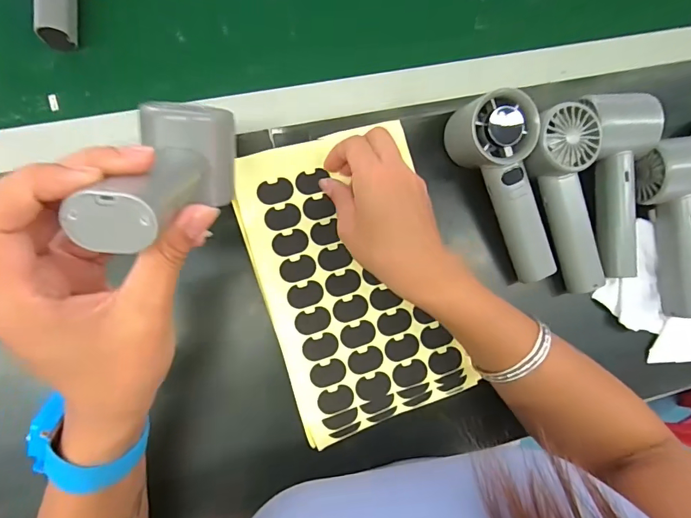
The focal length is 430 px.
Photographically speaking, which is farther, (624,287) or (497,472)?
(624,287)

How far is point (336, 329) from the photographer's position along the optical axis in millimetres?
353

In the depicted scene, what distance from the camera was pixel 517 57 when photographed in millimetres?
383

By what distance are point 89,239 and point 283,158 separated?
215 mm

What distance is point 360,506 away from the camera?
215mm

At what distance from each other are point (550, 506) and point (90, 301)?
0.21 meters

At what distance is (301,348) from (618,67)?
38.7 centimetres

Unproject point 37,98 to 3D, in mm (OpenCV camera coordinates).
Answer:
(-244, -127, 341)

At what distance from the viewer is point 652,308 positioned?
39.8 cm

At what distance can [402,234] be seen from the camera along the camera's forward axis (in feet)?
0.97

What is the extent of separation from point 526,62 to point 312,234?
244 millimetres

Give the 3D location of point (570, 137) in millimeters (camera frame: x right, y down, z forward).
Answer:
(177, -95, 340)

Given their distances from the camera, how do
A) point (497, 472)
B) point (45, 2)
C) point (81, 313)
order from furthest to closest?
point (45, 2) → point (497, 472) → point (81, 313)

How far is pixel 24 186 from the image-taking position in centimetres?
14.5

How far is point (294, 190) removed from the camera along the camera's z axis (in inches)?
14.02

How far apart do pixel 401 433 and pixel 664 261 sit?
0.28m

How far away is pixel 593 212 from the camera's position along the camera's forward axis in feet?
1.25

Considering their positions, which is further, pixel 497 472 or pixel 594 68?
pixel 594 68

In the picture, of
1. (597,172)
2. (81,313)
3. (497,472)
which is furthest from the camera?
(597,172)

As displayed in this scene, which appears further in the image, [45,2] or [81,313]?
[45,2]

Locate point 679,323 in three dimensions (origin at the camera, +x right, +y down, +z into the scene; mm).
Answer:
(307, 59, 397)

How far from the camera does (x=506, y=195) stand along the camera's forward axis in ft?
1.16

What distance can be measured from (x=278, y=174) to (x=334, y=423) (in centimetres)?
20.7
